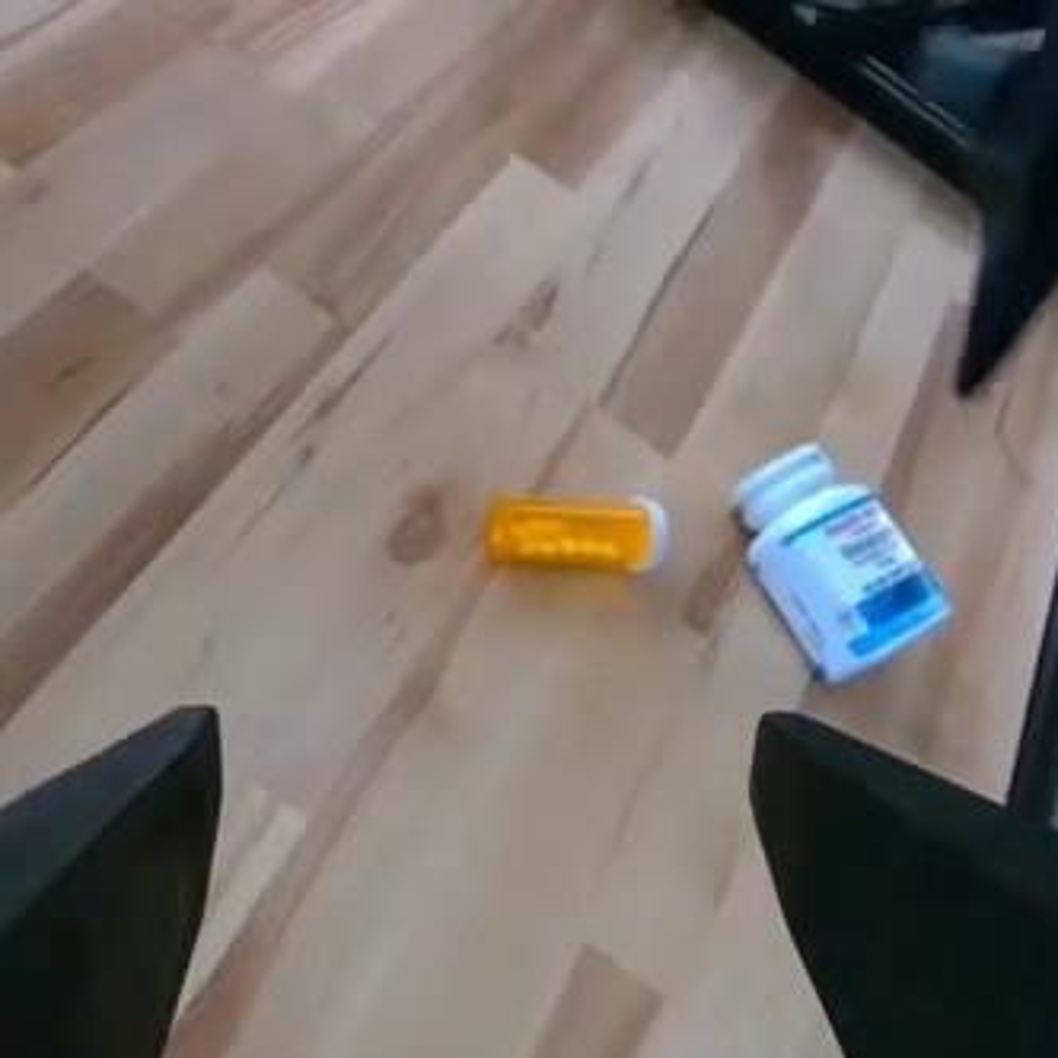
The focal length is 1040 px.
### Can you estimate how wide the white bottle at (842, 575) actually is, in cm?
5 centimetres.

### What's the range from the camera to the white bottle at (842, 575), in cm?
38 centimetres.

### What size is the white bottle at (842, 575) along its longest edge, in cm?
8 centimetres.

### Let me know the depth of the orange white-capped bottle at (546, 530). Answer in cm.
37 centimetres.

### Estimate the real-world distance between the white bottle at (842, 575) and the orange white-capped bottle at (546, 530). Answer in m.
0.11 metres.

